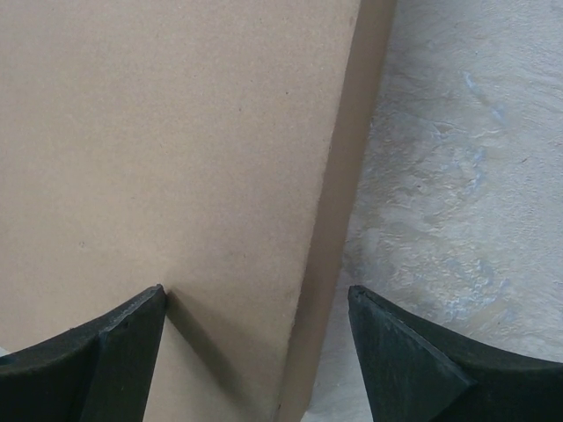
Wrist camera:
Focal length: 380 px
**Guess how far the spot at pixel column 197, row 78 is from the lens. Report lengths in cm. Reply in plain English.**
13.8 centimetres from the camera.

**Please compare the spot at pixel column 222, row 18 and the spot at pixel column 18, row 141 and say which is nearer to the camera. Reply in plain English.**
The closer one is the spot at pixel column 222, row 18.

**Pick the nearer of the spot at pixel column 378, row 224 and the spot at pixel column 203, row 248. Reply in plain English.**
Looks like the spot at pixel column 203, row 248.

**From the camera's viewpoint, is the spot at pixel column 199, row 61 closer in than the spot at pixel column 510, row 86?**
Yes

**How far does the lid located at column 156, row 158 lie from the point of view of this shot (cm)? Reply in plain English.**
The lid located at column 156, row 158 sits about 14.7 centimetres away.

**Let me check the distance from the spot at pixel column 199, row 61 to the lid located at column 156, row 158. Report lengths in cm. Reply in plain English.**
About 4.0 centimetres.

